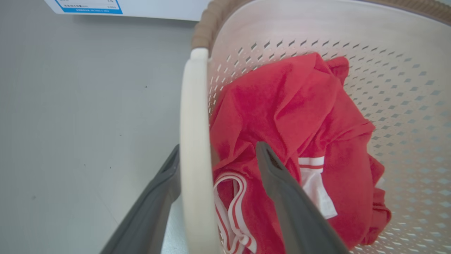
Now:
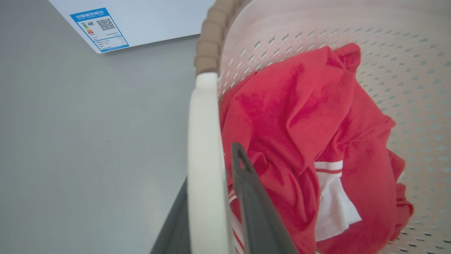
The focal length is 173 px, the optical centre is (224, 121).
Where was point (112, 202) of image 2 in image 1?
[118, 171]
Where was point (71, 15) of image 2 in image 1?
out of view
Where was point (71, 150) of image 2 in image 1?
[86, 117]
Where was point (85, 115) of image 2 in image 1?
[103, 87]
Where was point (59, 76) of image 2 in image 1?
[83, 47]
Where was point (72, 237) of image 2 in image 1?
[75, 199]
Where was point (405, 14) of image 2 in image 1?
[411, 26]
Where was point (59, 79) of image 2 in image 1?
[83, 50]
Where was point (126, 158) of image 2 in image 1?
[137, 131]
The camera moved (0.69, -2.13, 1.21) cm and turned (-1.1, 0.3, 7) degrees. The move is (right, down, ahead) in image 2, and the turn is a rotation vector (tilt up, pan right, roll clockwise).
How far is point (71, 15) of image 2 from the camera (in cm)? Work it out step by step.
Same point in image 1: out of view, so can't triangulate
Depth ≈ 16.1 cm
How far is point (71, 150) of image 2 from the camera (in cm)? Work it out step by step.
Same point in image 1: (86, 117)
Lens distortion: small
Without the rotation = (86, 117) rotated by (1.1, -0.3, -7) degrees = (85, 131)
Disparity in y = 131 - 150 = -19 px
Pixels from centre = 131 - 121 = 10 px
Depth = (focal length · move down - pixels from centre · move ahead) / disparity = (173 · (-2.13) - 10 · 1.21) / (-19) = (-368.49 - 12.1) / (-19) = -380.59 / (-19) = 20.0 cm
